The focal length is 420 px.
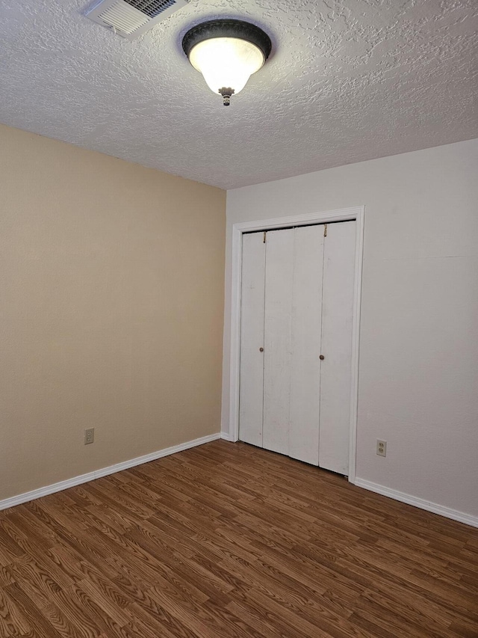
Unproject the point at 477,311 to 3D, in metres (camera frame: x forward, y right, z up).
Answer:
(2.74, 1.57, 0.05)

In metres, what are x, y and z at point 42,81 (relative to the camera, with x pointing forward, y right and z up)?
(2.15, -1.02, 1.22)

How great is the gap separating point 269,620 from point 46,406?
2.04 m

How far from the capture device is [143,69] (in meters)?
1.99

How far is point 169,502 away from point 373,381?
5.78 feet

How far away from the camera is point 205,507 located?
9.53 feet

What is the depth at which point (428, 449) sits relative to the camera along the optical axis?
295 centimetres

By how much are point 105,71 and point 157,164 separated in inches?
57.7

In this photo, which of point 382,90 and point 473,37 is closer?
point 473,37

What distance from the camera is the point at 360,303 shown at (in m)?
3.30

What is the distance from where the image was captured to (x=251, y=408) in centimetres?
417

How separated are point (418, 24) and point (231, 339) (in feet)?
10.0

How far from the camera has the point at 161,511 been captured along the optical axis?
283 centimetres

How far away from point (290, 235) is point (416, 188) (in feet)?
3.81

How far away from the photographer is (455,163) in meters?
2.82

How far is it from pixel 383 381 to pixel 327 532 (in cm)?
116

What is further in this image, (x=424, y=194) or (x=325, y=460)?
(x=325, y=460)

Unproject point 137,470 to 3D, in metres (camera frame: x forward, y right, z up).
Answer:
(3.50, -0.85, -1.28)

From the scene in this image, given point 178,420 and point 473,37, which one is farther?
point 178,420

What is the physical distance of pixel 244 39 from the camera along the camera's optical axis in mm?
1707

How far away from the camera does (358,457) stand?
331 centimetres

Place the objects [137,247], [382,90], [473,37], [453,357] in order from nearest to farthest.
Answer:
[473,37] → [382,90] → [453,357] → [137,247]

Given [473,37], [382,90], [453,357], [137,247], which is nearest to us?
[473,37]
